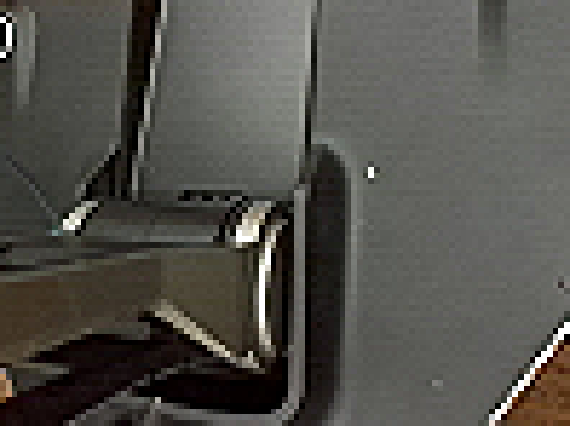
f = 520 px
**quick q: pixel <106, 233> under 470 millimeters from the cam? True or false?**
true

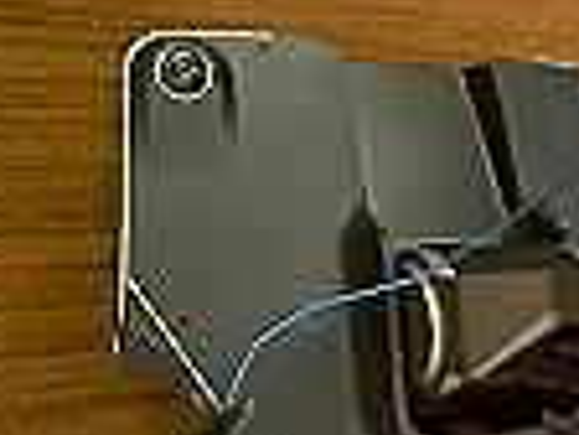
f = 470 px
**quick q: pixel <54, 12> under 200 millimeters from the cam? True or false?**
false

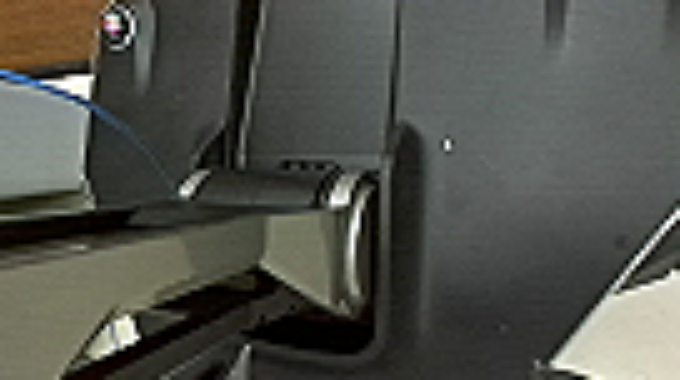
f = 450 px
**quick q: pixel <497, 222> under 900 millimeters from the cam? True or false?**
true

